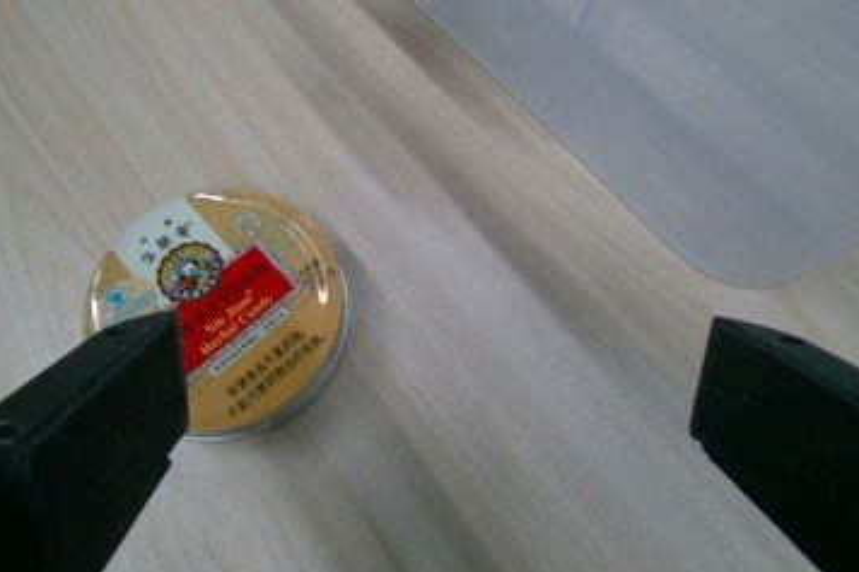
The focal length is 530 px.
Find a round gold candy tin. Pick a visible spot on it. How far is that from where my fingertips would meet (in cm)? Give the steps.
Where the fingertips would meet: pixel (426, 319), depth ≈ 11.2 cm
Round gold candy tin: pixel (225, 259), depth ≈ 14.4 cm
Forward = object depth - fingertip depth = 14.4 - 11.2 = 3.2 cm
Right of the fingertips ≈ -5.3 cm
Down from the fingertips ≈ -1.5 cm
Straight-line distance = √(forward² + right² + down²) = √(3.2² + (-5.3)² + (-1.5)²) = 6.4 cm
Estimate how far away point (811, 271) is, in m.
0.167
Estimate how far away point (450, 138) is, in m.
0.186
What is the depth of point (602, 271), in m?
0.168
